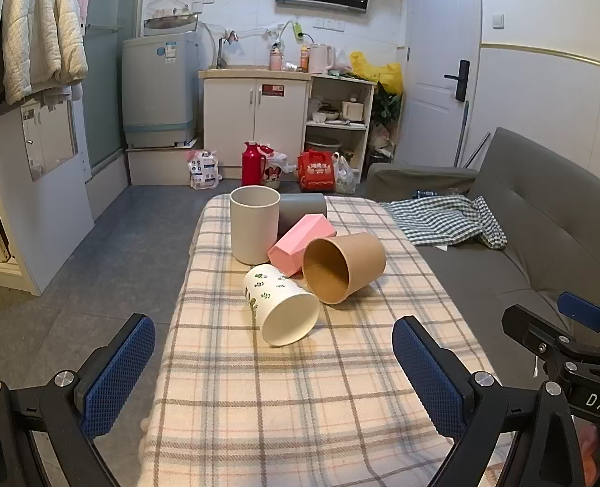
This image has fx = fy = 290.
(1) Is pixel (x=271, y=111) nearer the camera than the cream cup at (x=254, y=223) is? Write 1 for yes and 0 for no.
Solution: 0
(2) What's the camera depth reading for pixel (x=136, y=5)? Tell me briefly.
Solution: The depth is 1.36 m.
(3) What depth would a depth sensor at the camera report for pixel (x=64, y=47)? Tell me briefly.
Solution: About 0.56 m.
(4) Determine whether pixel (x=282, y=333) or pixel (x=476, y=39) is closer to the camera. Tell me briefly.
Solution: Pixel (x=282, y=333) is nearer.
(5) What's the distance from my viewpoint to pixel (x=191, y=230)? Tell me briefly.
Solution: 1.41 m or so.
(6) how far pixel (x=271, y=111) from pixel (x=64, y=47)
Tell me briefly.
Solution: It comes to 1.37 m.
